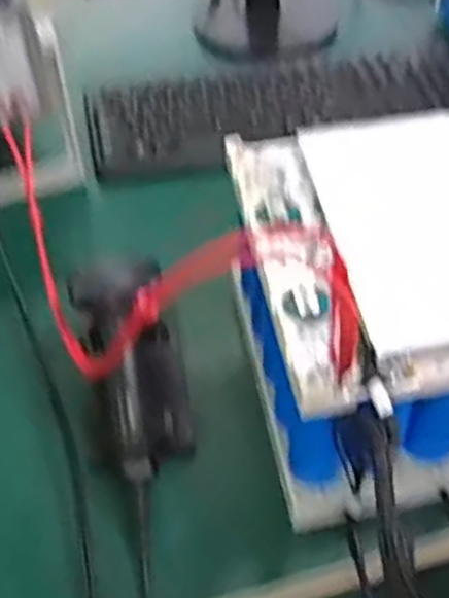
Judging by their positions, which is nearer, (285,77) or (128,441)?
(128,441)

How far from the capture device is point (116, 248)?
0.795 metres

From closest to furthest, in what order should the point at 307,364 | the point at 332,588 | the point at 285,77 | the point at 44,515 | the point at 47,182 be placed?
the point at 307,364 < the point at 332,588 < the point at 44,515 < the point at 47,182 < the point at 285,77

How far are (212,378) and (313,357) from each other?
200mm

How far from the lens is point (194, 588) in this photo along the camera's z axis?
21.74 inches

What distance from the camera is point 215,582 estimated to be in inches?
21.93

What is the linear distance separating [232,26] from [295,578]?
73.3 centimetres

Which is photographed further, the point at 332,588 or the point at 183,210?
the point at 183,210

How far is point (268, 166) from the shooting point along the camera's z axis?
0.603 meters

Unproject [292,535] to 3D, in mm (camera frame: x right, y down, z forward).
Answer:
(49, 168, 580)

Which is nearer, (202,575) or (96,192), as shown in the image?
(202,575)

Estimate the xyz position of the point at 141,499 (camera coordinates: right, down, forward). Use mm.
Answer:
(-56, 136, 561)

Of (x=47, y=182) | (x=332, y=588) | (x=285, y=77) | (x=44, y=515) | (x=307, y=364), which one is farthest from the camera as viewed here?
(x=285, y=77)

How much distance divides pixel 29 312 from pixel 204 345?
144 millimetres

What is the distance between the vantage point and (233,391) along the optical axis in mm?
659

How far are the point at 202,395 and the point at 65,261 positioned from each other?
8.40 inches

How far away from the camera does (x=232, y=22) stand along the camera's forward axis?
1.044m

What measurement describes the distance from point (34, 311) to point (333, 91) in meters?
0.431

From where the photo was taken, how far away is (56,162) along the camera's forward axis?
780 mm

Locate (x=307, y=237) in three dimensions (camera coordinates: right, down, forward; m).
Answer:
(0.056, -0.041, 0.541)

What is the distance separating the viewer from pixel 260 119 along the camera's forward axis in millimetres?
848

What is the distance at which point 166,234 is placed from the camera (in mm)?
805

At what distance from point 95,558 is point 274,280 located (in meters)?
0.222
